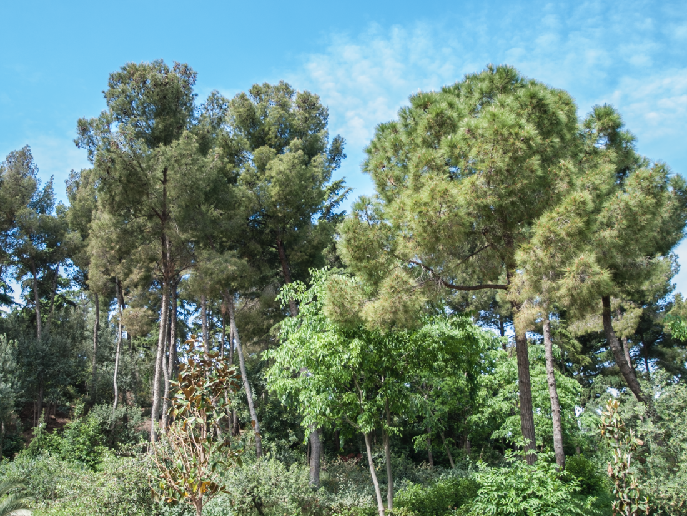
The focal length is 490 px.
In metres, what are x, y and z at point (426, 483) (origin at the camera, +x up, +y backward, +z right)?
(-6.42, -14.24, 2.35)

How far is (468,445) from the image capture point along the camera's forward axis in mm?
19270

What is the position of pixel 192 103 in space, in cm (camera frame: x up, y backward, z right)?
(514, -1603, -502)

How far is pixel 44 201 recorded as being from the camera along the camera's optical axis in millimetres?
24588

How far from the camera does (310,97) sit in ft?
62.5

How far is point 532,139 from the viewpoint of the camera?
7842 mm

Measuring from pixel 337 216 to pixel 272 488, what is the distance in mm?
10407

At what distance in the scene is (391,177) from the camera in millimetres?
9174

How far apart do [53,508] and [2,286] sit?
2113 cm

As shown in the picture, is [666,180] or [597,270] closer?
[597,270]

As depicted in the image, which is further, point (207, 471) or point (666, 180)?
point (666, 180)

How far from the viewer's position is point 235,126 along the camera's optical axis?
18245 mm

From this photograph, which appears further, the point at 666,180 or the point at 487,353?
the point at 487,353

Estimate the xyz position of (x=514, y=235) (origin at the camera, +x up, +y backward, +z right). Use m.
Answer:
(0.39, -8.56, 2.95)

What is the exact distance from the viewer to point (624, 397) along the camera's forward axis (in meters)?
11.3

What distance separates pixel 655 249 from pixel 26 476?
1657cm

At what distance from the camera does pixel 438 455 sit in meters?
21.5

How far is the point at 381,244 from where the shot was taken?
8904 mm

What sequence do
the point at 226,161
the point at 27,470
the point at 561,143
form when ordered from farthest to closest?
the point at 226,161 > the point at 27,470 > the point at 561,143

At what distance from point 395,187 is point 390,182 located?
0.14 m

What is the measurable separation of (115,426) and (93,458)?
2544 millimetres

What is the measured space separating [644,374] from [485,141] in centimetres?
1422

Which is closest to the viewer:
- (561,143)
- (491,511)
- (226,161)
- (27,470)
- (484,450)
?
(491,511)
